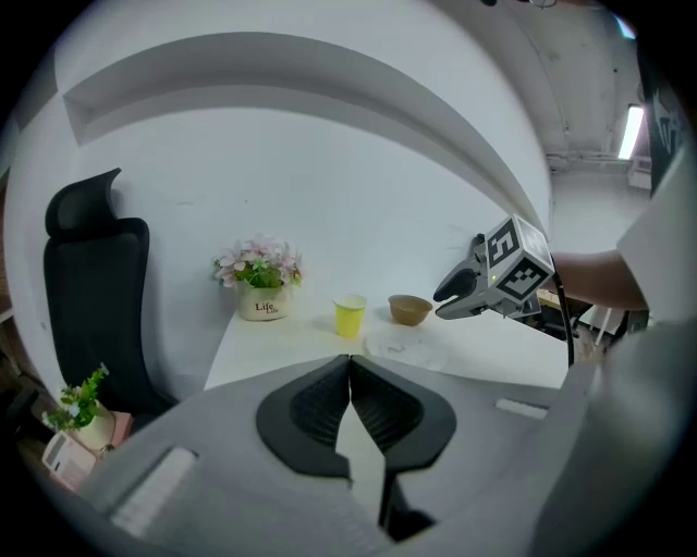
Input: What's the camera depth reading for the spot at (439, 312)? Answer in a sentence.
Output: In this image, the depth of the spot at (439, 312) is roughly 26.2cm.
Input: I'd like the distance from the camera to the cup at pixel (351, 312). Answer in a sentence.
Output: The cup at pixel (351, 312) lies at roughly 30.9cm from the camera.
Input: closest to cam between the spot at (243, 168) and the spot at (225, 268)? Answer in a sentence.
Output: Between the spot at (243, 168) and the spot at (225, 268), the one closer to the camera is the spot at (225, 268).
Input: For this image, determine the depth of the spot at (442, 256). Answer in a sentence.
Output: The camera sees the spot at (442, 256) at a depth of 73.9cm.
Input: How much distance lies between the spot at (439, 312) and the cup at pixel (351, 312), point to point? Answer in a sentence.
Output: Taking depth into account, the spot at (439, 312) and the cup at pixel (351, 312) are 16.1cm apart.
